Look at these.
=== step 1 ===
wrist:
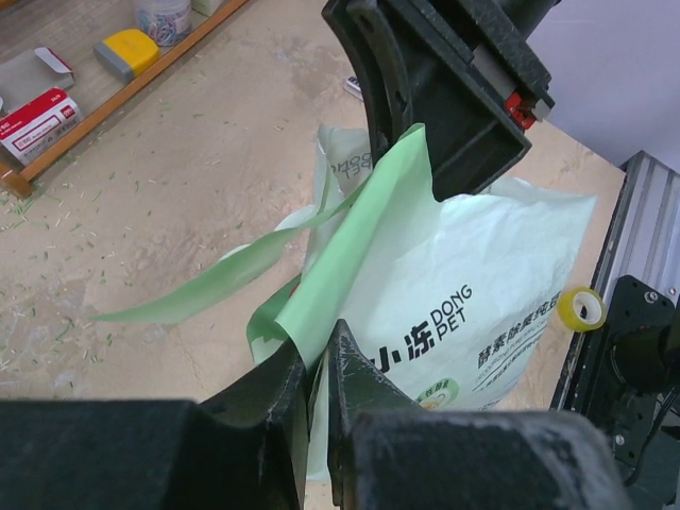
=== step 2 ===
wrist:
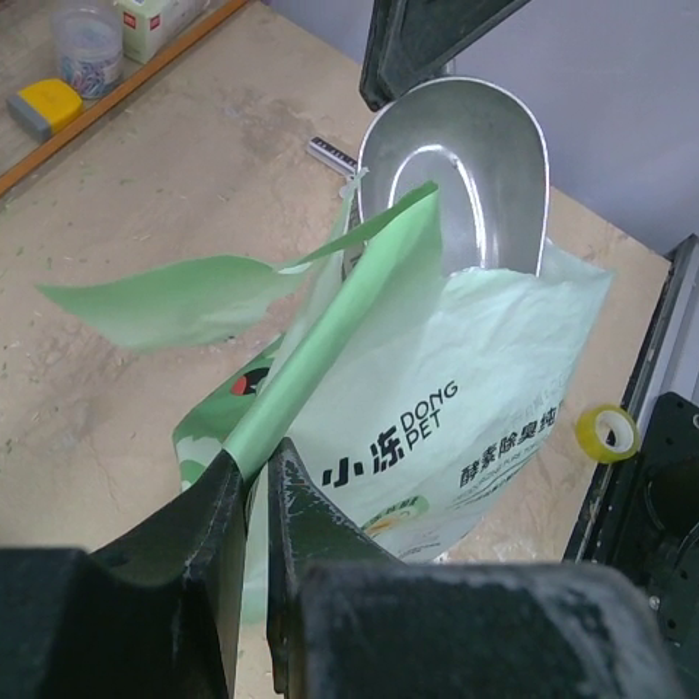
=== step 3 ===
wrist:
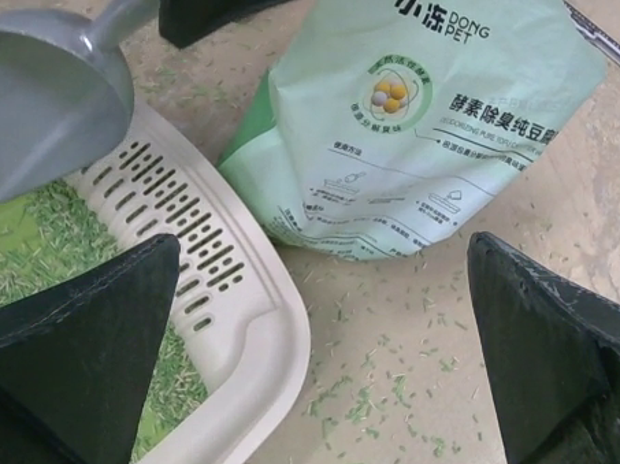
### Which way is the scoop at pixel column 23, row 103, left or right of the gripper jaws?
left

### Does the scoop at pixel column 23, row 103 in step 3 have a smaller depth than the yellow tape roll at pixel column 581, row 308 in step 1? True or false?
true

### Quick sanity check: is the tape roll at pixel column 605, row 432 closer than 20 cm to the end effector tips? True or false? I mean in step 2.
false

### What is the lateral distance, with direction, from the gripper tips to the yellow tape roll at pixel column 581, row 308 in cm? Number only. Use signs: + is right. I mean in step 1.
27.3

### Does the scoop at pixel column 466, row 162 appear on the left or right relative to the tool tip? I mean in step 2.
right

